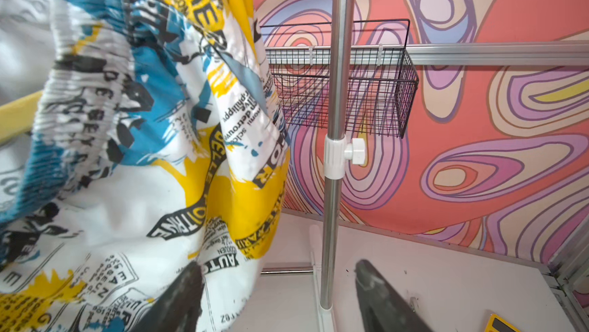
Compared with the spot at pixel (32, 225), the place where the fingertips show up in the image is lower.
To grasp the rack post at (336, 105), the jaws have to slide right.
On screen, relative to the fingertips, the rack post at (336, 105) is higher.
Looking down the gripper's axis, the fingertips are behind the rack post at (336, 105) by 18 centimeters.
